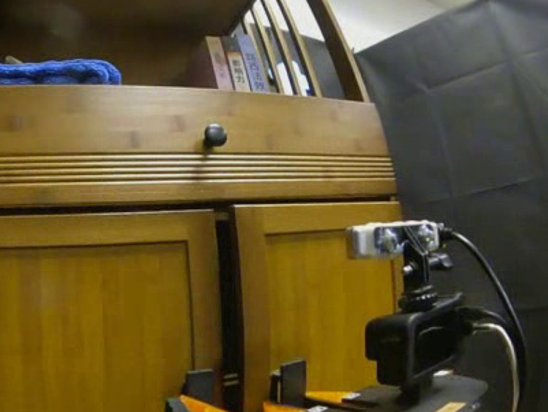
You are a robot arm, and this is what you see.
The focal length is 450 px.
Please tell me the depth of the shoe cabinet at <168, 166> as seen from the camera. [inches]

Around 17.2 inches.

Between pixel <79, 299> and pixel <2, 59>, how much farther out is the latter (inches)?

Around 14.4 inches.

Tell me the distance from the viewpoint to pixel <355, 163>. [inches]

Around 22.4 inches.

Find which of pixel <314, 34> and pixel <47, 284> lies farther from the camera.

Pixel <314, 34>.

What depth does the camera see pixel <146, 218> at (inches)?

Around 16.2 inches.

what is distance of pixel <93, 167> to the camera
[inches]

Around 15.6 inches.

